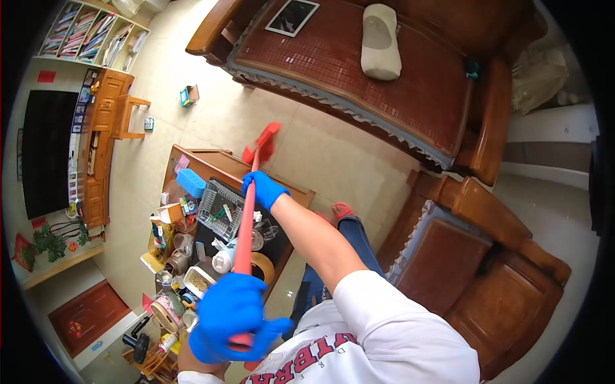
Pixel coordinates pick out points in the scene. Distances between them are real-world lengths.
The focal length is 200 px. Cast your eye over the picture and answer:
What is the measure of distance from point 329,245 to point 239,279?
0.585ft

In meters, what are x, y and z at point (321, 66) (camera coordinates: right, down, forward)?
(0.071, -0.485, 0.679)

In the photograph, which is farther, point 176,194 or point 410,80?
point 176,194

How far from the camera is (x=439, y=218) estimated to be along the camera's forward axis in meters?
0.697

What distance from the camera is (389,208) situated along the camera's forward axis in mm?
1164

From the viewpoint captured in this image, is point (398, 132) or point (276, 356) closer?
point (276, 356)

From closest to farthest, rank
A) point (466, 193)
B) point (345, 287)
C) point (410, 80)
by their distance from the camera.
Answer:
point (345, 287)
point (466, 193)
point (410, 80)

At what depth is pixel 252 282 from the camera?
0.576ft

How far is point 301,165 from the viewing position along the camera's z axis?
3.926 feet

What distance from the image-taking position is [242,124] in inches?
47.76

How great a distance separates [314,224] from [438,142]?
645mm

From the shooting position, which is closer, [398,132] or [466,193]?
[466,193]

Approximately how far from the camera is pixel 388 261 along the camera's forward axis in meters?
0.915

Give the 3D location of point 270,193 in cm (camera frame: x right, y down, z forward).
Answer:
(-7.7, 1.4, 45.4)

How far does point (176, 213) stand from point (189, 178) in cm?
18.6

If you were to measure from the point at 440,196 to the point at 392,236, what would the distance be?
1.326 ft

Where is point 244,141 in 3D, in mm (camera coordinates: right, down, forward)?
(-387, -303, 1226)

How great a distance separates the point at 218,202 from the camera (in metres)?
0.690

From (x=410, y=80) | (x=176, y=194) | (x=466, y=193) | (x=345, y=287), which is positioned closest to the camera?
(x=345, y=287)

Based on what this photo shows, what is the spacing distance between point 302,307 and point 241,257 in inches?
16.55

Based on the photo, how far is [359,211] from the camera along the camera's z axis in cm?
118.5

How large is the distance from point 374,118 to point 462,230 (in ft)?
2.169

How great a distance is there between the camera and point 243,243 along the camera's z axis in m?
0.263
